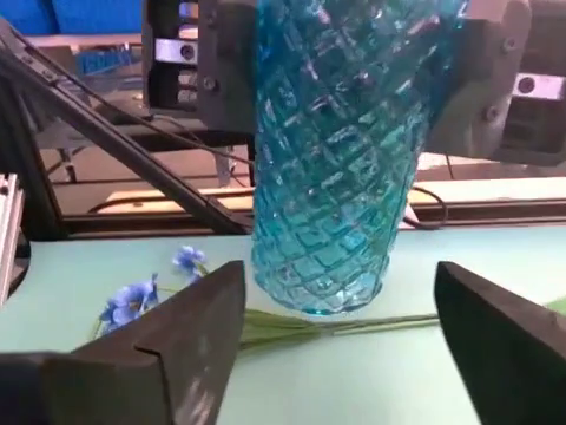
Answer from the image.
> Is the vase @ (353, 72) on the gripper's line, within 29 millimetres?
no
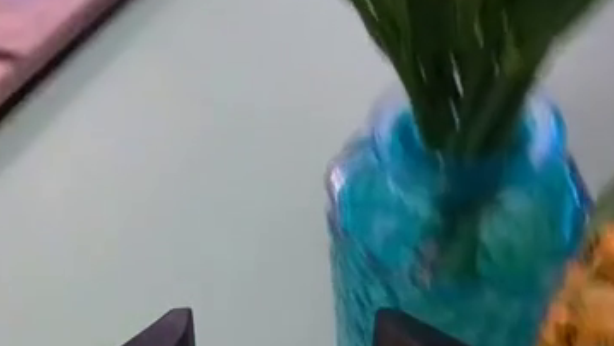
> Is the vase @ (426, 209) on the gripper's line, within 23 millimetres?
no
